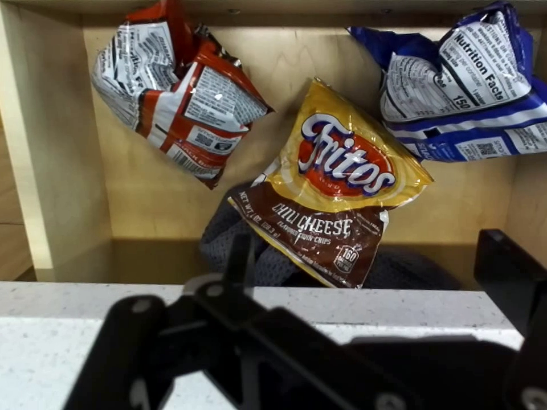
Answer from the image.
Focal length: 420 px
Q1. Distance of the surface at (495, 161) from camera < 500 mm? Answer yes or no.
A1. yes

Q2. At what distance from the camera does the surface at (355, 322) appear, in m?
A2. I'd estimate 0.214 m.

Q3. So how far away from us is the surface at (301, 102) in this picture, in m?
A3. I'd say 0.325 m.

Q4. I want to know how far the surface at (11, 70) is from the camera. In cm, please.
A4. Around 24.5 cm.

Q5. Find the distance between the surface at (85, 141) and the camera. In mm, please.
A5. 326 mm.

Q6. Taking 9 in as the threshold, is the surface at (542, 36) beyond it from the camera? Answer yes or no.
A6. yes

